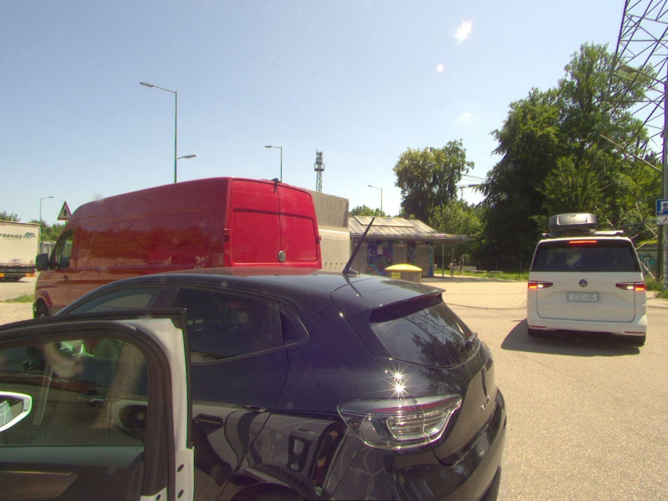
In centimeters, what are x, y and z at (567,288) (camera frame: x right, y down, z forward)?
(407, 63, 682)

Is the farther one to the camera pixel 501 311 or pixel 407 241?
pixel 407 241

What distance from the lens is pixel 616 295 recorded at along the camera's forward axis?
21.3 feet

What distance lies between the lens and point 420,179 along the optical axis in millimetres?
63677

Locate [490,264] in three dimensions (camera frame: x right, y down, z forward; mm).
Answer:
(22763, 1946, 56957)

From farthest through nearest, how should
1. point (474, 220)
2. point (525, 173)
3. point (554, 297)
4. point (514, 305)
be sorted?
point (474, 220) > point (525, 173) > point (514, 305) > point (554, 297)

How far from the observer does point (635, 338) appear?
6.60 m

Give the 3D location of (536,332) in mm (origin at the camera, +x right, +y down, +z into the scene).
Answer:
(3819, 1446, 7367)

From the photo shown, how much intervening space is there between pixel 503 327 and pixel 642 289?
3171 mm

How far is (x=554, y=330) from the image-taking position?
6.91 meters

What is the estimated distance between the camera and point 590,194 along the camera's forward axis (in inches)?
1213

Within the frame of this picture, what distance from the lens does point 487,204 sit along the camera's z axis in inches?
2122

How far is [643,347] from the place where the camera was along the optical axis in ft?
21.2

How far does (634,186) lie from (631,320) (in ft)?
196

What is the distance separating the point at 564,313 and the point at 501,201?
1958 inches

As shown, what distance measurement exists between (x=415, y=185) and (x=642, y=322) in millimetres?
58178

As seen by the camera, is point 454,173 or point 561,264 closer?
point 561,264

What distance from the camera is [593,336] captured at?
25.1 feet

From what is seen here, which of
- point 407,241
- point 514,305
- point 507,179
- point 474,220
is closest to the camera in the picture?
point 514,305

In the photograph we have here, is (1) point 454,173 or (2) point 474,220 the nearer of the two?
(1) point 454,173

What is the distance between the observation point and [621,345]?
6.93 m

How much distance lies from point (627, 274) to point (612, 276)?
8.2 inches

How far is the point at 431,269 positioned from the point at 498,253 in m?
27.7
